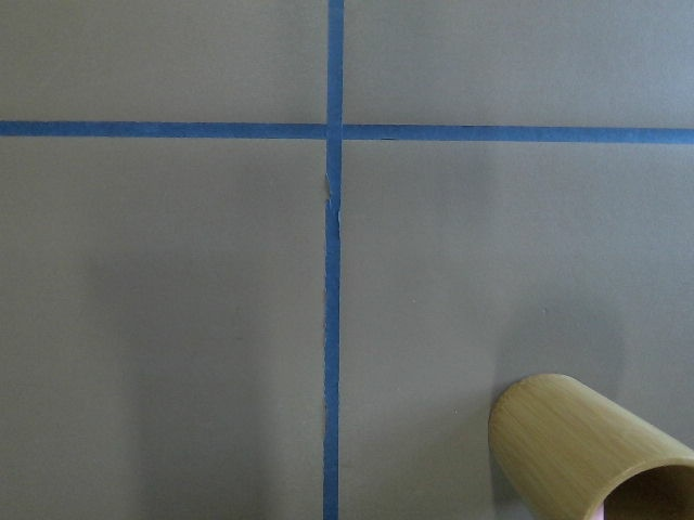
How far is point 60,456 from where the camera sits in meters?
0.334

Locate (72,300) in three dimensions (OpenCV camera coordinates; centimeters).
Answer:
(-18.3, 2.8, 33.1)

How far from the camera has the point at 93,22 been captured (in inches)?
12.84

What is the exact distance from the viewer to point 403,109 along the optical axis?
33.4 cm

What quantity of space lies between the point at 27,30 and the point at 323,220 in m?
0.229

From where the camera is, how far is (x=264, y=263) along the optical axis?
1.098 ft

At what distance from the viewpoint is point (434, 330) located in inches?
13.37

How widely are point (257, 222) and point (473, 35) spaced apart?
0.191 m

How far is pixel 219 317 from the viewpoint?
13.18 inches

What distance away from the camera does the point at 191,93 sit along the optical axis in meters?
0.329

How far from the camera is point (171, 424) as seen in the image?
0.336 metres

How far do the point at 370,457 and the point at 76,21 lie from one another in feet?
1.144

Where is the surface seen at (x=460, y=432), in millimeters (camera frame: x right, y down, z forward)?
(76, 119, 342)

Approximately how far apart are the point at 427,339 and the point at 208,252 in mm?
158

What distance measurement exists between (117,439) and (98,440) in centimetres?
1.3

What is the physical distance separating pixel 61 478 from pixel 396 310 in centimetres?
25.1

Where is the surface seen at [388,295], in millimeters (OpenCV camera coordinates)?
(27, 25, 338)

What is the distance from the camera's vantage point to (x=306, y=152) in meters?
0.333
